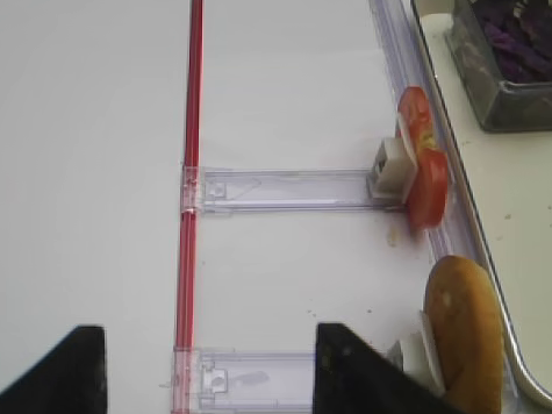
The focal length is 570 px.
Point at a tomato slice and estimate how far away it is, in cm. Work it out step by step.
Pixel: (427, 200)
Edge pixels: (418, 88), (430, 227)
Apparent size = √((430 − 418)² + (227 − 88)²) = 140 px
Physical size ≈ 9.2 cm
Distance = focal length × physical size / apparent size = 570 × 9.2 / 140 = 37.5 cm
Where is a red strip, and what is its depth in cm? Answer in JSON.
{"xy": [186, 279], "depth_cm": 37.1}
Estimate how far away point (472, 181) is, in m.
0.404
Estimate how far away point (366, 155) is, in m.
0.422
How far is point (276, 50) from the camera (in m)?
0.488
